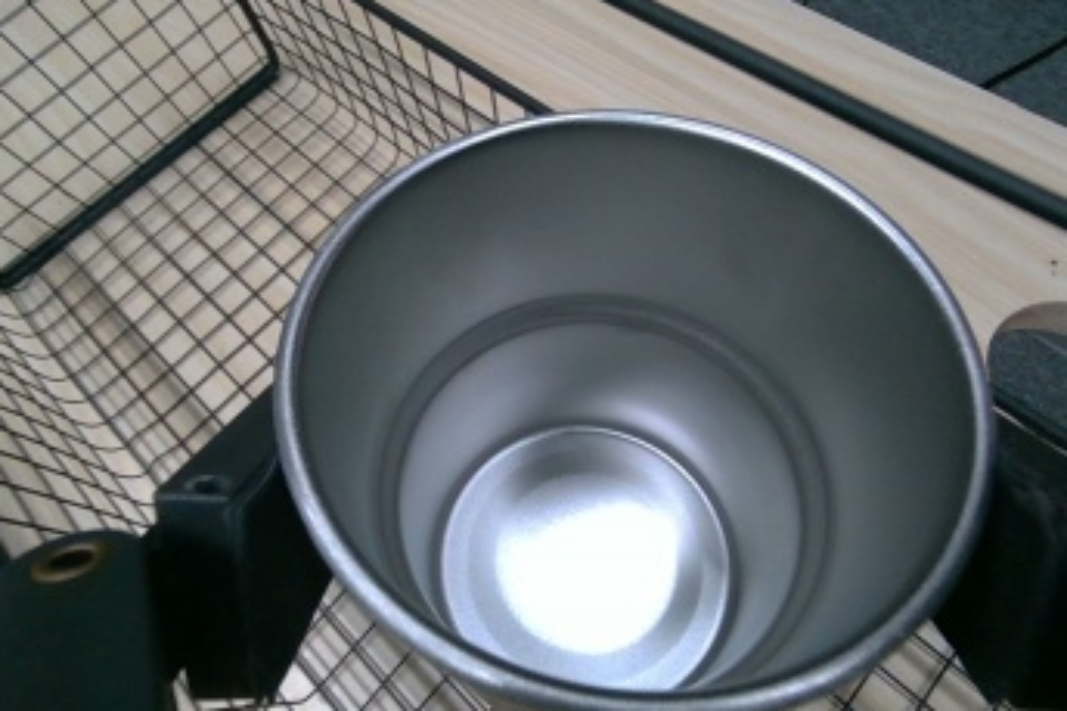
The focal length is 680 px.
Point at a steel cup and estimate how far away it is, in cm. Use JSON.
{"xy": [628, 445], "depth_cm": 12.6}
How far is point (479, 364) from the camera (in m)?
0.11
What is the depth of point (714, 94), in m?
0.26
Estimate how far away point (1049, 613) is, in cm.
6.3
